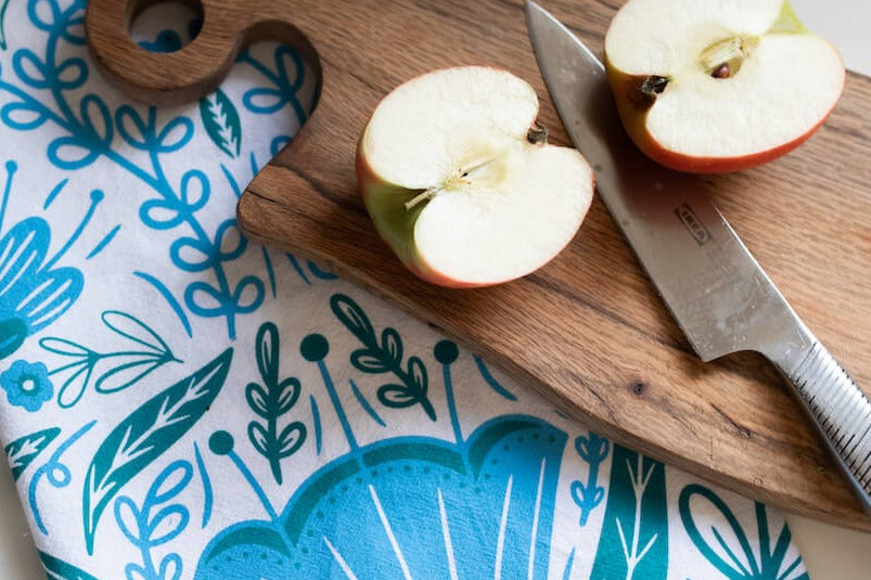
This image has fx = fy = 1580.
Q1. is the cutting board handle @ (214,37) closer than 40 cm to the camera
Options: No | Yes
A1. No

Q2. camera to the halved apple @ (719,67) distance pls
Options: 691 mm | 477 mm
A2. 477 mm

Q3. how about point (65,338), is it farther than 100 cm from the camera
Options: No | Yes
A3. No

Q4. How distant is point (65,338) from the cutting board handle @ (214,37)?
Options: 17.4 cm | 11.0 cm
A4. 11.0 cm

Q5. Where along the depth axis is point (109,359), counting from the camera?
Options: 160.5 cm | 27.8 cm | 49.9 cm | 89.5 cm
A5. 49.9 cm

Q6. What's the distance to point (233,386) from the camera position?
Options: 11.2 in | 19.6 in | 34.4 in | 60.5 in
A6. 19.6 in

